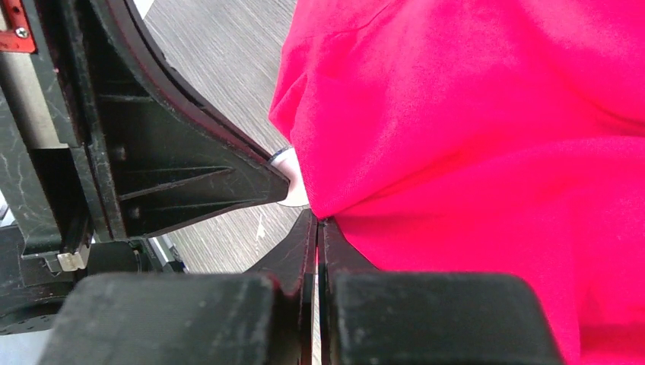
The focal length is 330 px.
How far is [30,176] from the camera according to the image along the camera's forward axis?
0.097m

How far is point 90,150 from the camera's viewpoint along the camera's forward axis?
0.109 metres

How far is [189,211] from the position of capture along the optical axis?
6.08 inches

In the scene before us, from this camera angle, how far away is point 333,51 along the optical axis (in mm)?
222

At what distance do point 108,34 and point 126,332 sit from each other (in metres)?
0.095

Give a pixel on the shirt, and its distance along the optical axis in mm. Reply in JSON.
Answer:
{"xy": [357, 206], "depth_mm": 153}

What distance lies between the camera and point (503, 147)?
0.532ft

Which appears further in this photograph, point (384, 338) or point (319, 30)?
point (319, 30)

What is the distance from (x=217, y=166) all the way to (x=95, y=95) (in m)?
0.055

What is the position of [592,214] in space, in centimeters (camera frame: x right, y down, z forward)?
(14.4, 1.7, 17.4)

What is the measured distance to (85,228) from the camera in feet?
0.398

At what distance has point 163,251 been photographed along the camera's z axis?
0.357 meters

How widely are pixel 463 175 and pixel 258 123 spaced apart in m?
0.208

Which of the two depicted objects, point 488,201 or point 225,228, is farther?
point 225,228

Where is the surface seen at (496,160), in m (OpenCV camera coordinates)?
(0.082, -0.011, 0.156)

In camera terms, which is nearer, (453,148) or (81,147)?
(81,147)

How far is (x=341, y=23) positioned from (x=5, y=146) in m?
0.199

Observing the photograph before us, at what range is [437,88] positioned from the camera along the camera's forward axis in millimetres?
159
